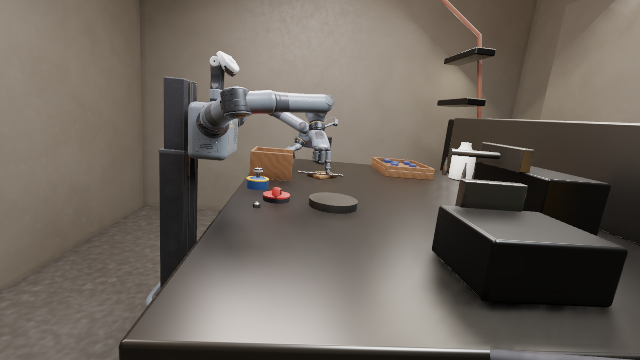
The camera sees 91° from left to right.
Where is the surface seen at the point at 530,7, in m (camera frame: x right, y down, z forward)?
(2.271, -1.861, 3.404)

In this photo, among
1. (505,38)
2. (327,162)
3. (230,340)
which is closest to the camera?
(230,340)

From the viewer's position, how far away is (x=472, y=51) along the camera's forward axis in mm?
2279

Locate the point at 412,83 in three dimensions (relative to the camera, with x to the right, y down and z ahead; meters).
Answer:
(1.020, -1.064, 3.479)

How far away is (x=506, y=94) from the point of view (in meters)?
3.583

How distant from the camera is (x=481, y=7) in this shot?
3.367 meters

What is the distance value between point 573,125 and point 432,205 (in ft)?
2.241

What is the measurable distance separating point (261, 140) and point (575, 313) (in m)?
3.173

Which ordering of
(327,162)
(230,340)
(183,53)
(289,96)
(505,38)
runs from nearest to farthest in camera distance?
(230,340) → (289,96) → (327,162) → (183,53) → (505,38)

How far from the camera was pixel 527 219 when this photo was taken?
747mm

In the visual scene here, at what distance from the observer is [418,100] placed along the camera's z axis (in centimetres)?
352.3

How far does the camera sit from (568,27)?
9.182 ft

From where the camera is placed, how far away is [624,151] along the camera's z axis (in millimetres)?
1114

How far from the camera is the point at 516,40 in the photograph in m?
3.466

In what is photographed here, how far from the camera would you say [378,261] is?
747 millimetres

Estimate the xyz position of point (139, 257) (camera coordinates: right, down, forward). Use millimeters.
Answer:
(-1360, 584, 2377)

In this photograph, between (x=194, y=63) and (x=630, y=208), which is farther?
(x=194, y=63)

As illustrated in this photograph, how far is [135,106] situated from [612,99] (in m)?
4.143

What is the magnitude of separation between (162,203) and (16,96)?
1263 mm

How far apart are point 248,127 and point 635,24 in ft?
10.805

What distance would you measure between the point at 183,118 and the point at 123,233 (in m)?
1.929

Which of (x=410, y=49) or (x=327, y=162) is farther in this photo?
(x=410, y=49)

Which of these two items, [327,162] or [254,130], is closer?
[327,162]
